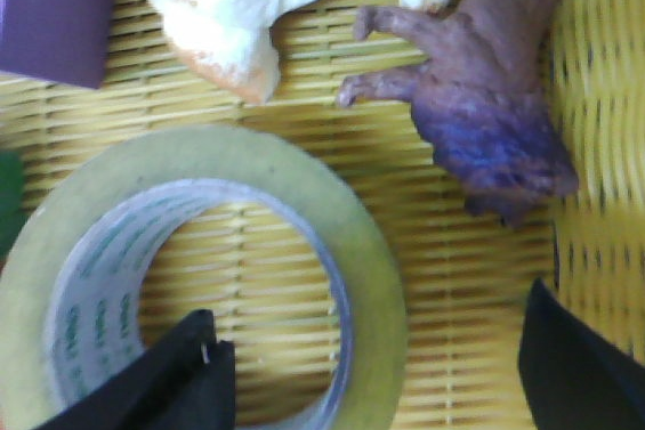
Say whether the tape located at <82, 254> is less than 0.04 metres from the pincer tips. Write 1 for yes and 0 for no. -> 0
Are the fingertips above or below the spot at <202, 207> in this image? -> below
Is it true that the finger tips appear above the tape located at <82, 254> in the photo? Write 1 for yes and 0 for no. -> 0
